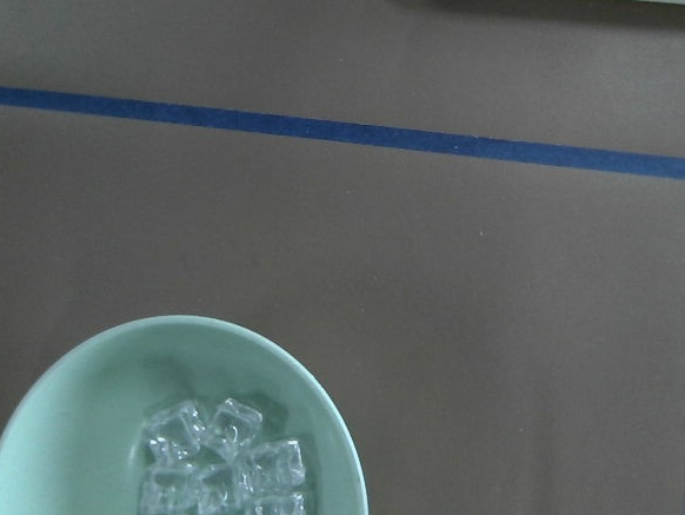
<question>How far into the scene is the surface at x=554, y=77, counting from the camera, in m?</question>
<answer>0.251 m</answer>
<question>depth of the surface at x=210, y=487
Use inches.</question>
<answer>8.9 in</answer>
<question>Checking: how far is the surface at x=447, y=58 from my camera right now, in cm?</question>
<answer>25.9 cm</answer>
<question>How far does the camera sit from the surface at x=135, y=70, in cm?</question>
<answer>27.6 cm</answer>
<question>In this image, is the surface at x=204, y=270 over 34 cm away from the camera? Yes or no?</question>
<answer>no</answer>
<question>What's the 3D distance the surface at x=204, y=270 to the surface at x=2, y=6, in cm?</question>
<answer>18.6 cm</answer>
